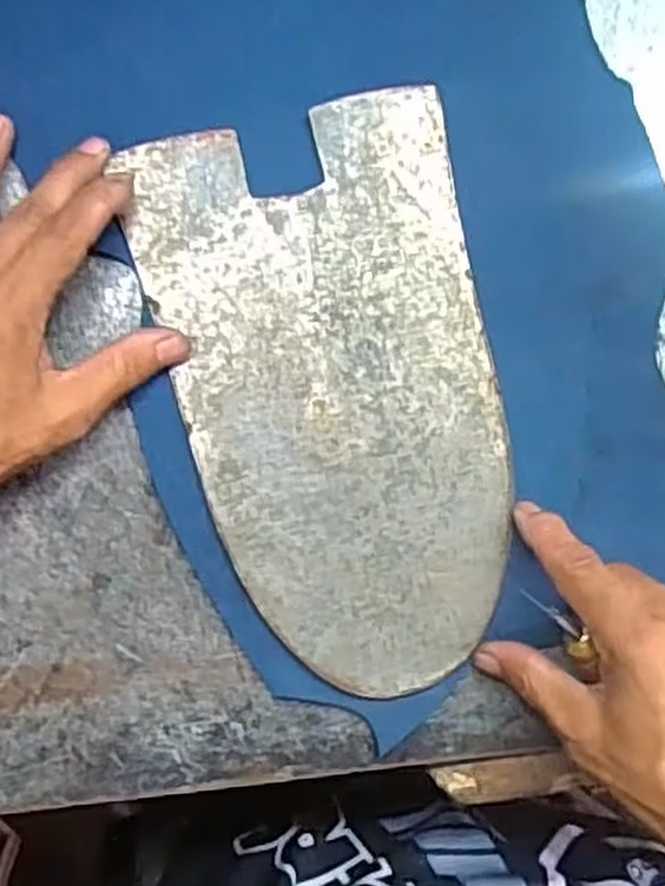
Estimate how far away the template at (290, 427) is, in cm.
39.3
